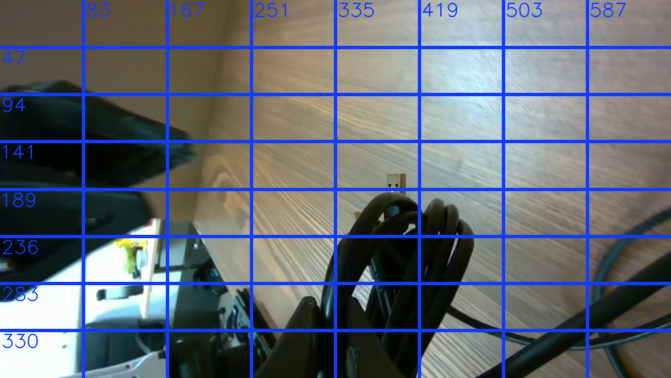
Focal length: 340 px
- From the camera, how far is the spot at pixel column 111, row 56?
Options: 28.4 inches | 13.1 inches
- 28.4 inches
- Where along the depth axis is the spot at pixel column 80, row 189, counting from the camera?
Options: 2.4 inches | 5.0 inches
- 5.0 inches
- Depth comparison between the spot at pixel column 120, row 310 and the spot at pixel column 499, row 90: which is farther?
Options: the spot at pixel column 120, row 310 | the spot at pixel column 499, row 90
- the spot at pixel column 120, row 310
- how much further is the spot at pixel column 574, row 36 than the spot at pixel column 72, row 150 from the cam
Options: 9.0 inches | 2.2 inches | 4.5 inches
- 2.2 inches
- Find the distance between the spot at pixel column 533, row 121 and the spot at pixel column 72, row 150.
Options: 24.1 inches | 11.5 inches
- 11.5 inches
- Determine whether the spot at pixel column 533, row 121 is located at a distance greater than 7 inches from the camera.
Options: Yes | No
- Yes
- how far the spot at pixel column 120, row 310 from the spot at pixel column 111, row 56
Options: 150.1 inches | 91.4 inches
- 91.4 inches
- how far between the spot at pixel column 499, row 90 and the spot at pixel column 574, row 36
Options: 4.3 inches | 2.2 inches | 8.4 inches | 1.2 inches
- 2.2 inches
